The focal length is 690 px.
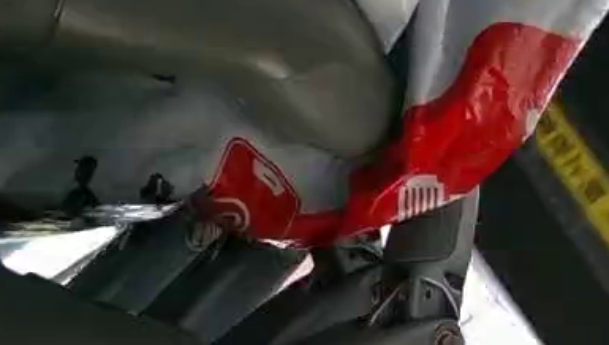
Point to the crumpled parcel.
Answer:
(470, 122)

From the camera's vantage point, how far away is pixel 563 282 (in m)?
0.353

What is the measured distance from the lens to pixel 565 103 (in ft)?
1.244

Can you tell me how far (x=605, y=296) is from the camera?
0.347 meters

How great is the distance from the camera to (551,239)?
0.360 metres

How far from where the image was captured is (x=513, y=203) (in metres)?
0.369
